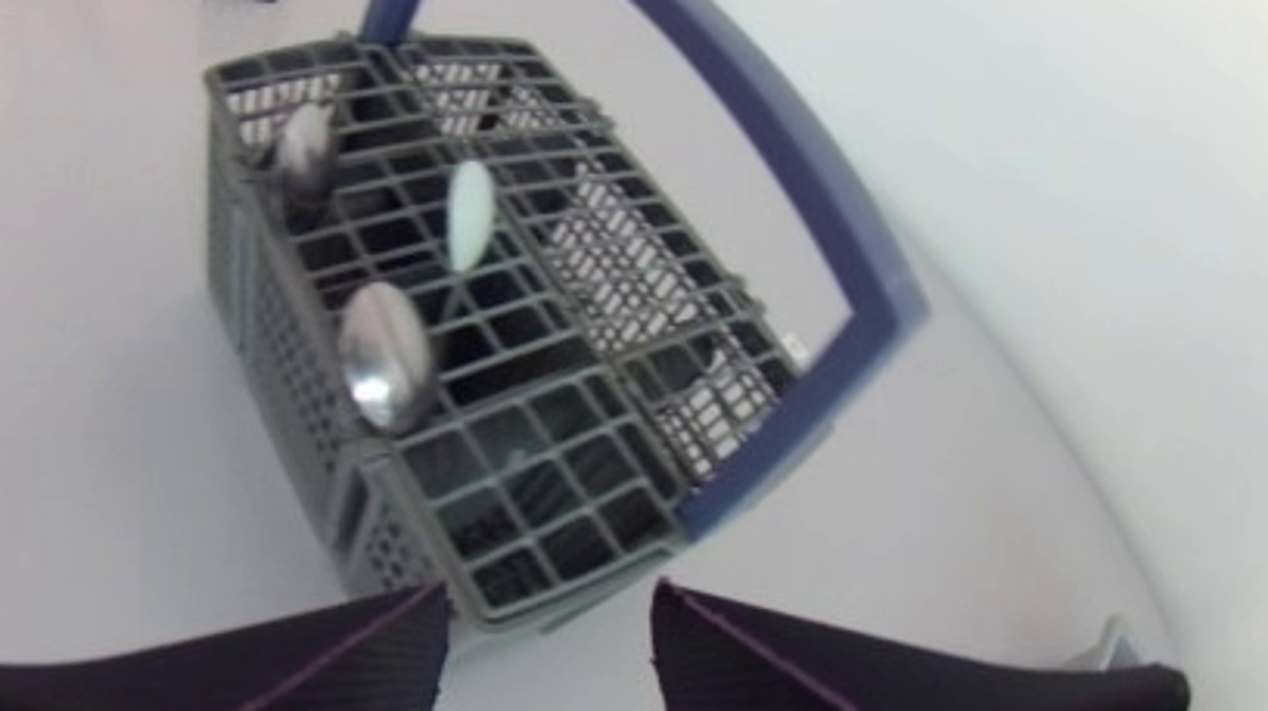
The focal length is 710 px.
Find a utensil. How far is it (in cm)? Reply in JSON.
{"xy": [383, 336], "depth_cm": 16.8}
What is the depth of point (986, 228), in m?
0.55
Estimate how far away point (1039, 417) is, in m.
0.54
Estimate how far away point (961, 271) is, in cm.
58.3
